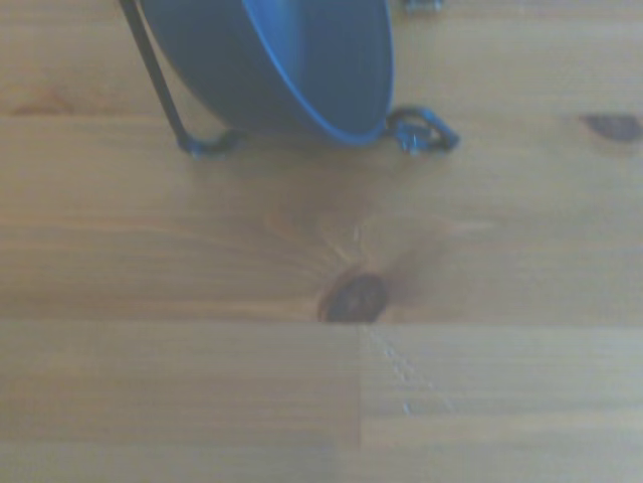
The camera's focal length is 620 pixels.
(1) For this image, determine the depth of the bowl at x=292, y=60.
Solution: Roughly 28.1 cm
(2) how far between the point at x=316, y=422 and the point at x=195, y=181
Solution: Roughly 11.8 cm
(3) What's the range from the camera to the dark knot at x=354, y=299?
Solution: Roughly 26.0 cm
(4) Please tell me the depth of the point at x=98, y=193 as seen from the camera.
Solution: Roughly 27.9 cm
